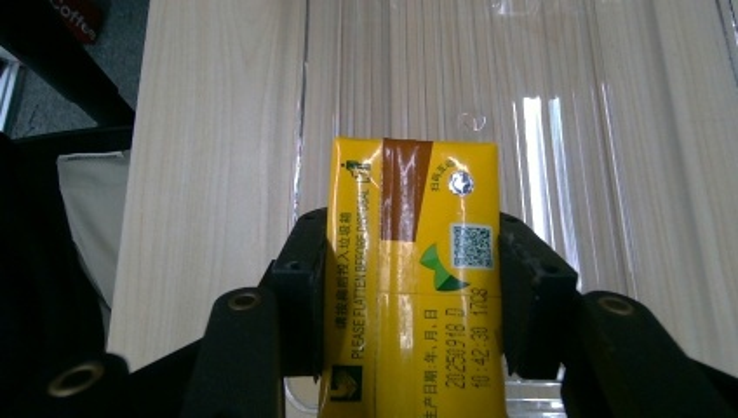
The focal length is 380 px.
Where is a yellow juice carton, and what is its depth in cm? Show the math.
Location: (413, 310)
Edges: (326, 277), (498, 277)
Apparent span = 498 - 326 = 172 px
Physical span ≈ 3.3 cm
Depth = focal length · physical span / apparent span = 380 · 3.3 / 172 = 7.3 cm
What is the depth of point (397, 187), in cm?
7.4
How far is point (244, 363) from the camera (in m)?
0.051
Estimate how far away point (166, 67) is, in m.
0.234
